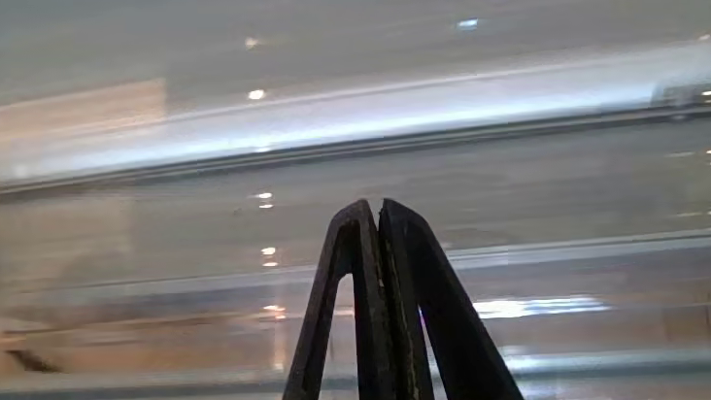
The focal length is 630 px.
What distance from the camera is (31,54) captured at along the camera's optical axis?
13.13 inches

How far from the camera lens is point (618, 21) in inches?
10.91

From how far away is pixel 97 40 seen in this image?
330mm

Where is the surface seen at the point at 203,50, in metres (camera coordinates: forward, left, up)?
(0.320, 0.078, 0.076)

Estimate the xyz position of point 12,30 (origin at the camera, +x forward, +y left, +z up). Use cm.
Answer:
(33.7, 18.8, 9.2)

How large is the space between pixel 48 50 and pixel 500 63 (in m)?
0.23

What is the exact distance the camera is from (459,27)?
0.30 meters

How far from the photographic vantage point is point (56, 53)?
33.2 centimetres

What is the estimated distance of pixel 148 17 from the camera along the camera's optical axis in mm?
327

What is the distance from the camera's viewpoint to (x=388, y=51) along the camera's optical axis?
0.980 feet

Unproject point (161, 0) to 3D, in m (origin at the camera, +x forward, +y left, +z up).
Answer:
(0.327, 0.101, 0.103)

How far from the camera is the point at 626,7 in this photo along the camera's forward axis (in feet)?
0.90

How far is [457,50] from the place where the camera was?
294 mm
